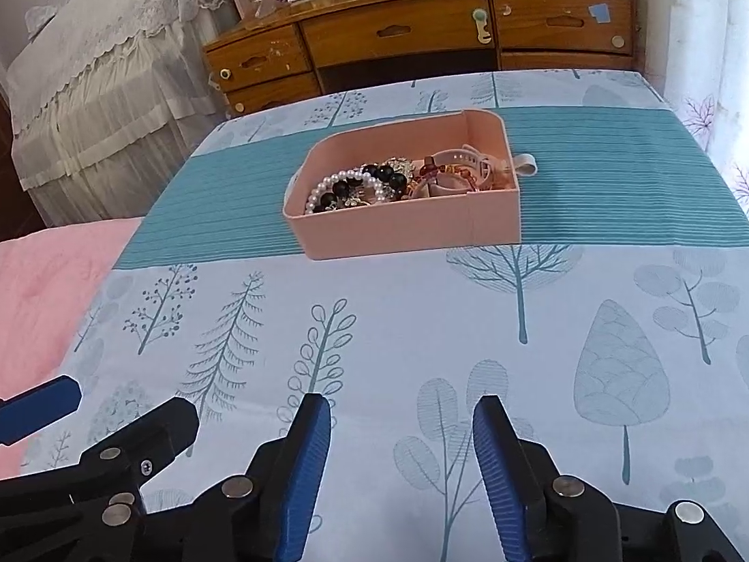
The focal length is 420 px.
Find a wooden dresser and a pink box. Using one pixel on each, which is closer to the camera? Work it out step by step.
Wooden dresser: pixel (490, 23), depth ~ 91.9 cm
Pink box: pixel (478, 217), depth ~ 27.9 cm
Compare the depths: 27.9 < 91.9
Answer: pink box
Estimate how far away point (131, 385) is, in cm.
28.6
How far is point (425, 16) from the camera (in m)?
0.960
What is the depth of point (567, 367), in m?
0.239
